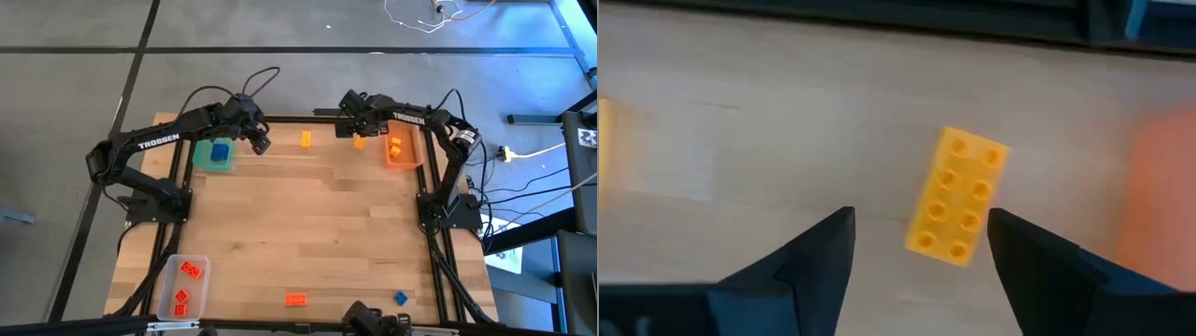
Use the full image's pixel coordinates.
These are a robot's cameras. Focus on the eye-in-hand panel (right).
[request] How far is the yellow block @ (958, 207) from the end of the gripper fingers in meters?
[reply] 0.044 m
